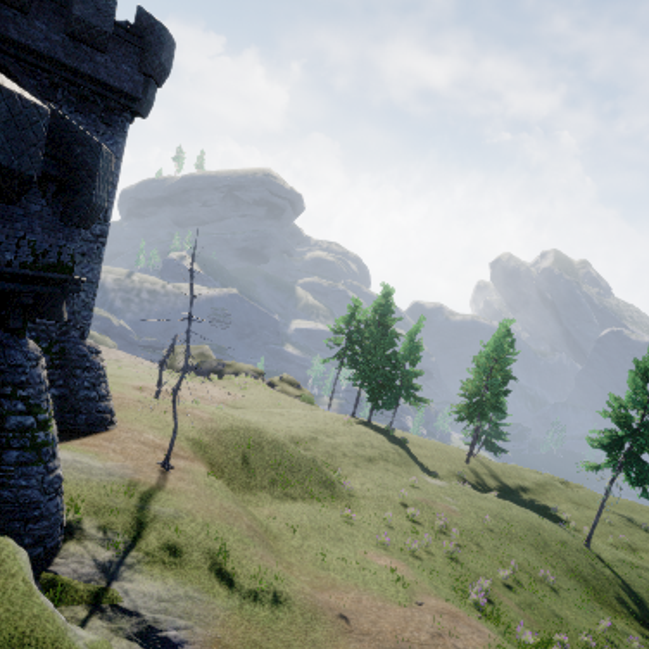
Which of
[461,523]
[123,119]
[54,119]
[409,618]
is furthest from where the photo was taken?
[461,523]

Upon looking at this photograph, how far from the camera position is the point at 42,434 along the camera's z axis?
12.7 metres

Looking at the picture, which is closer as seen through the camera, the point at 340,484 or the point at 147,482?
the point at 147,482

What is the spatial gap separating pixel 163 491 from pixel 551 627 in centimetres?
1563

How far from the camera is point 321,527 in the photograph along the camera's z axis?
849 inches

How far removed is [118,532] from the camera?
14.7 metres

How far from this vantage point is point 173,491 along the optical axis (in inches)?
710

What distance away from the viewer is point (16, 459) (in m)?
12.2

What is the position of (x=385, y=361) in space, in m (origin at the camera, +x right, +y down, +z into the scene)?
(5.43, 3.49, 48.55)

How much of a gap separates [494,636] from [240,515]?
8968 millimetres

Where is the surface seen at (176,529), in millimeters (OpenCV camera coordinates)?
(-4143, 5799, 15143)

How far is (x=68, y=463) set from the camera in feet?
57.6

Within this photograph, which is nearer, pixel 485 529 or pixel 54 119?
pixel 54 119

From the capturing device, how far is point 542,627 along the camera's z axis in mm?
20072

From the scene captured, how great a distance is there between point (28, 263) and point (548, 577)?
24.6m

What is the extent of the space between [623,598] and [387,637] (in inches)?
803

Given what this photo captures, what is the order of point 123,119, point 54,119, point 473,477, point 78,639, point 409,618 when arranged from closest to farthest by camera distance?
point 78,639 < point 54,119 < point 409,618 < point 123,119 < point 473,477

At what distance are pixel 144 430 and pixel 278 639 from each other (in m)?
12.8

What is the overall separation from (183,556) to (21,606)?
5.49 metres

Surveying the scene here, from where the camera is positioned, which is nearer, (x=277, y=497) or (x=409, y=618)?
(x=409, y=618)

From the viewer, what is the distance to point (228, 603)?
13249mm

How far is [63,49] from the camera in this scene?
19.8 meters

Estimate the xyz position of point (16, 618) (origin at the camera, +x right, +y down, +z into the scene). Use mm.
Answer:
(-5337, 5128, 9252)
